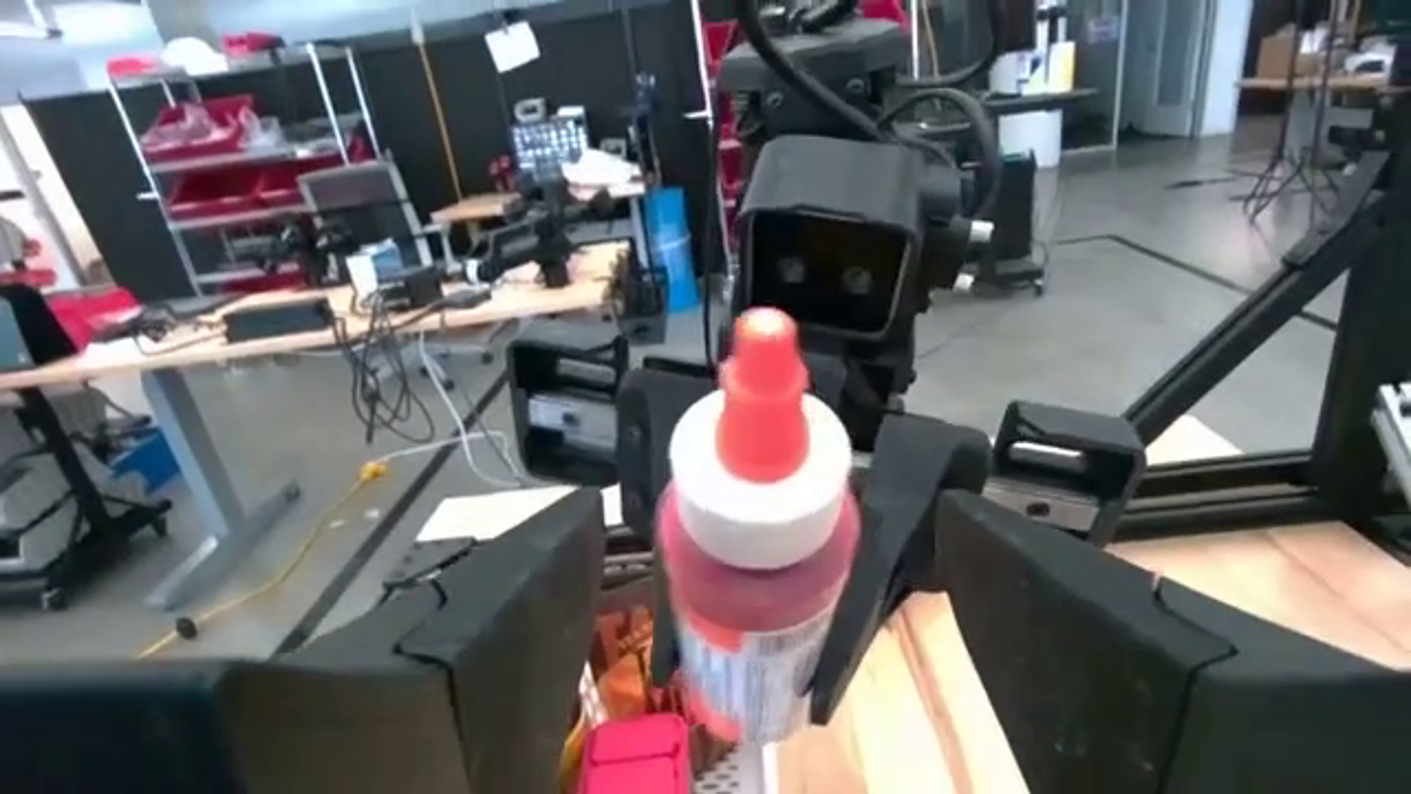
1. I need the width of the red-capped bottle. Report lengths in m. Round it. Leave out the unit.
0.03
2. Guess how far the red-capped bottle is from the lens. Report lengths in m. Round it. Leave out the unit.
0.11
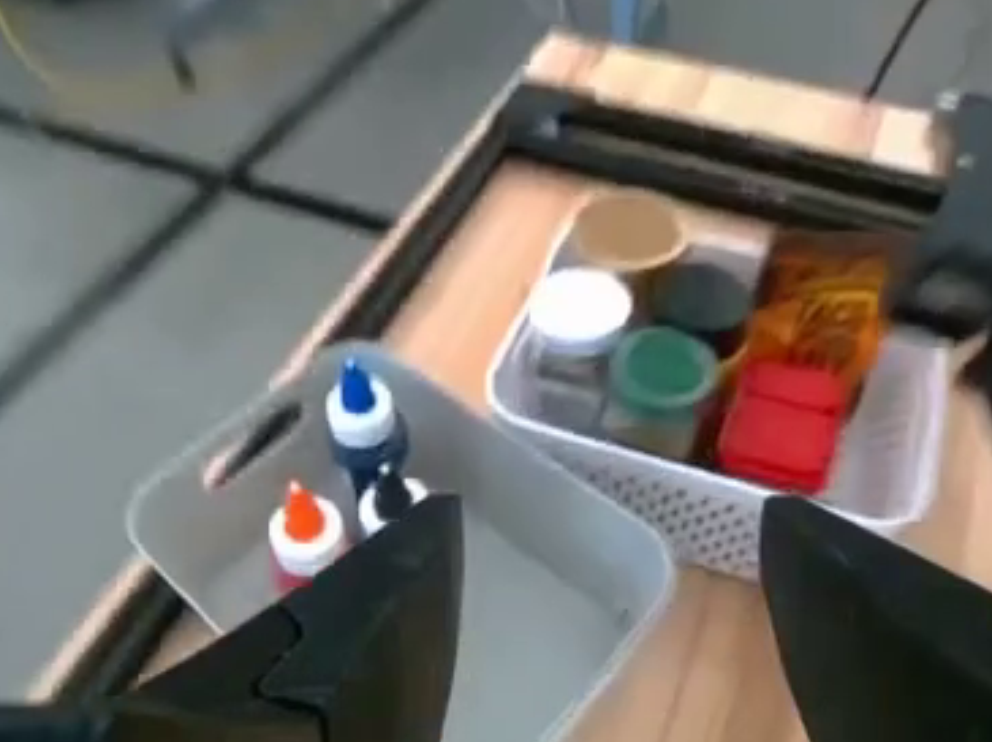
3. I need the width of the red box. Report lengths in m. Round it. Leave out the unit.
0.05
4. Guess how far the blue-capped bottle at (370, 433) is from the lens. Report lengths in m. Round it. Leave out the unit.
0.36
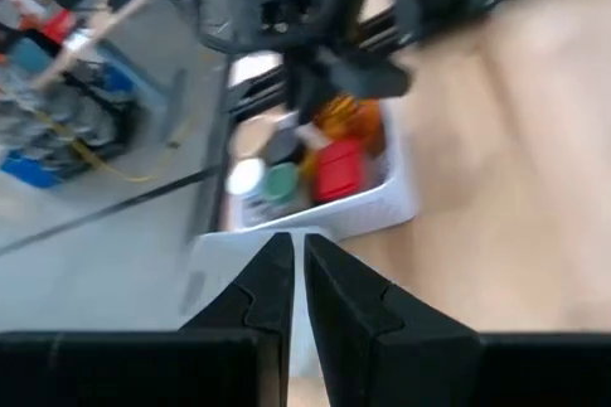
5. Guess how far the white slotted bin at (377, 209) is from the lens. Report lengths in m. Round it. Leave out the unit.
0.40
